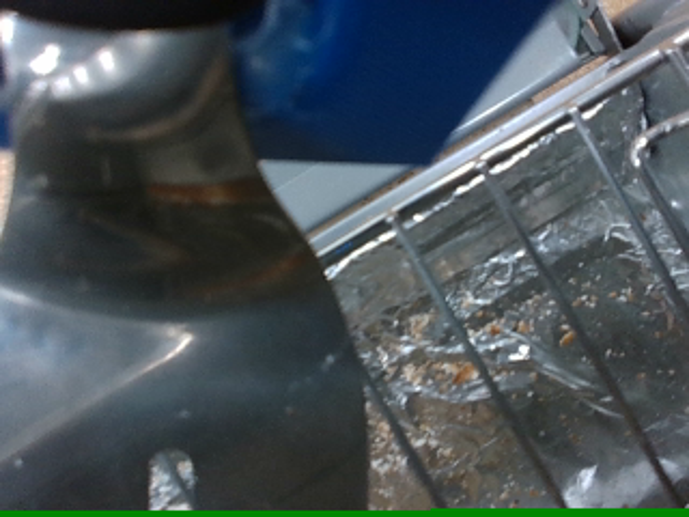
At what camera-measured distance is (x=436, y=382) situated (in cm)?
17.9

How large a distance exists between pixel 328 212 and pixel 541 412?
0.08 meters

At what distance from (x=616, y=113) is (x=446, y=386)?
0.08 m

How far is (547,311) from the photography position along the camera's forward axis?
178mm

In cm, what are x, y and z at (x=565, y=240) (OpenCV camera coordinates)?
(5.5, -0.4, 17.4)

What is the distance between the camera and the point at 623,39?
6.68 inches

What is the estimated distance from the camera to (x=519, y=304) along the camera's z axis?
0.582 ft

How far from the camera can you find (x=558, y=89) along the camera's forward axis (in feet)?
0.55

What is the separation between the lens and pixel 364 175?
0.17 m

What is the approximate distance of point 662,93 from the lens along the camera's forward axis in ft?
0.50

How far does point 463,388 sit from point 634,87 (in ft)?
0.29

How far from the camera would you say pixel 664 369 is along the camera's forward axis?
0.589 feet

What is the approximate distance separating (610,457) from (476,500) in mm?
39

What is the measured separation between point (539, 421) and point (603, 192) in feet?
0.21

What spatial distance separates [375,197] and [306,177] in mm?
20

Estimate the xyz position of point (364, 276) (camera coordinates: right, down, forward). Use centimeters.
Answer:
(0.3, 0.5, 16.9)

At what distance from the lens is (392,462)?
0.592 feet

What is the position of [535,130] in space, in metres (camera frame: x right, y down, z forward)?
(0.032, -0.022, 0.118)
